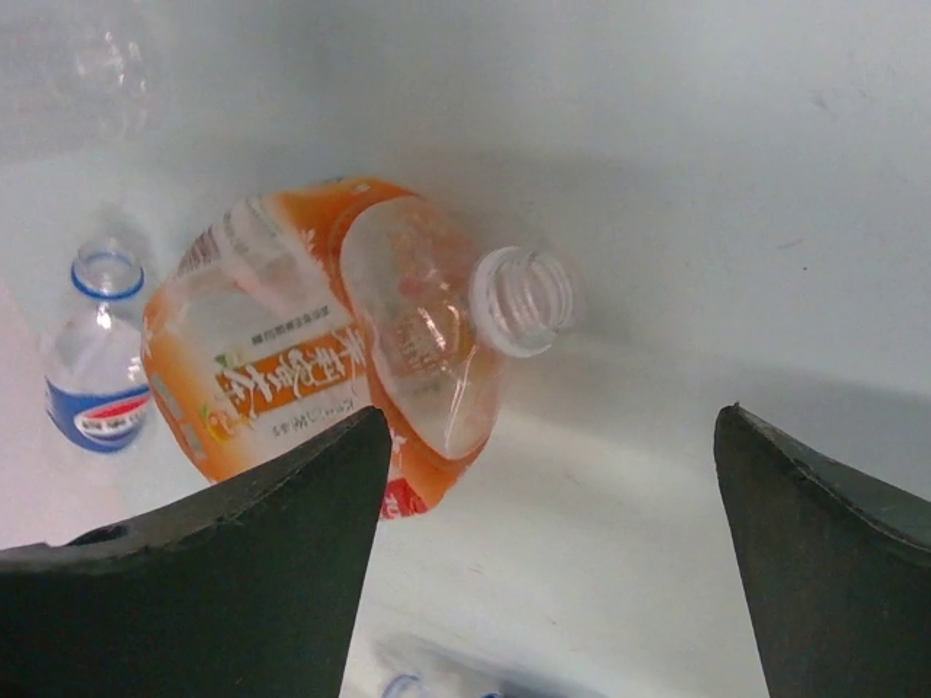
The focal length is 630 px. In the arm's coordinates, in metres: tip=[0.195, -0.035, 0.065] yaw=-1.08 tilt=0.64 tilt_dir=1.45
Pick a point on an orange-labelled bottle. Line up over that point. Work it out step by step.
Orange-labelled bottle: at (310, 364)
Where the gripper would land: (656, 318)
Offset right in the image ≈ -0.101 m
Offset up in the image ≈ -0.020 m
Image right, in the arm's axes = (cos(yaw), sin(yaw)) = (cos(-1.08), sin(-1.08)) = (0.471, -0.882)
Image up, in the arm's axes = (-sin(yaw), cos(yaw)) = (0.882, 0.471)
Move = offset right × image right + offset up × image up = -0.101 × (0.471, -0.882) + (-0.020) × (0.882, 0.471) = (-0.065, 0.080) m
Target = tip + move = (0.195, -0.035) + (-0.065, 0.080) = (0.130, 0.045) m
Length of the move = √((-0.065)² + 0.080²) = 0.103 m
Lined up to begin with (within 0.02 m)? 0.103 ≥ 0.02, so no
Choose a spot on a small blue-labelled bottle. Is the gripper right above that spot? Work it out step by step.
Small blue-labelled bottle: at (95, 364)
Where the gripper would land: (656, 318)
Offset right in the image ≈ -0.310 m
Offset up in the image ≈ -0.088 m
Image right, in the arm's axes = (cos(yaw), sin(yaw)) = (cos(-1.08), sin(-1.08)) = (0.471, -0.882)
Image up, in the arm's axes = (-sin(yaw), cos(yaw)) = (0.882, 0.471)
Move = offset right × image right + offset up × image up = -0.310 × (0.471, -0.882) + (-0.088) × (0.882, 0.471) = (-0.224, 0.232) m
Target = tip + move = (0.195, -0.035) + (-0.224, 0.232) = (-0.029, 0.197) m
Length of the move = √((-0.224)² + 0.232²) = 0.322 m
Lined up (within 0.02 m)? 0.322 ≥ 0.02, so no
